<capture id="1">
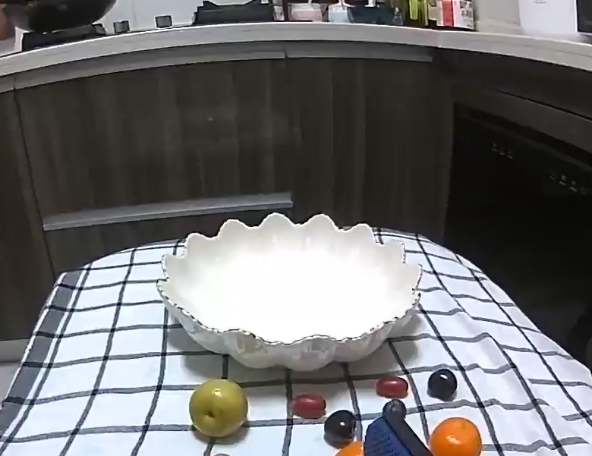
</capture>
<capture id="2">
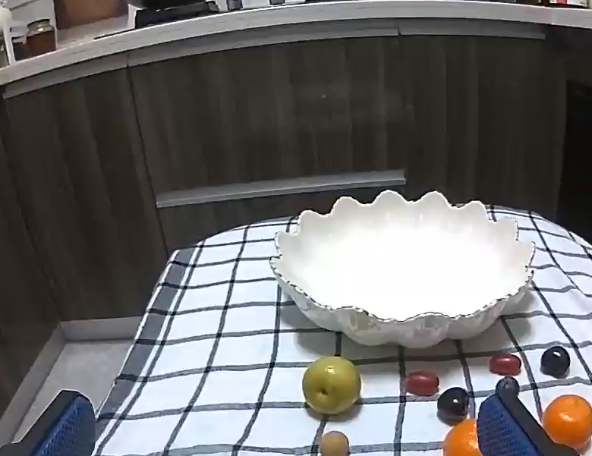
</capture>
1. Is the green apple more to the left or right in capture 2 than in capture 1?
Right.
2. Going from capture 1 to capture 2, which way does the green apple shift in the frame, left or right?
Right.
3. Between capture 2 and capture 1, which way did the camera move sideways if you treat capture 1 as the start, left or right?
Left.
